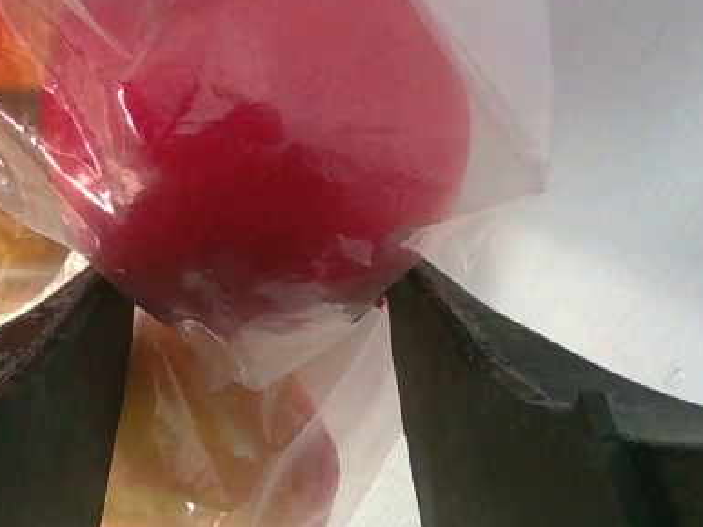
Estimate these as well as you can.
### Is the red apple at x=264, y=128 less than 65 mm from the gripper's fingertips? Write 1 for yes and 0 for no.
1

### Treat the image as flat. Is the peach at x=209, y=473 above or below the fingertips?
below

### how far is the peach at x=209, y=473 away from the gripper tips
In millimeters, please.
43 mm

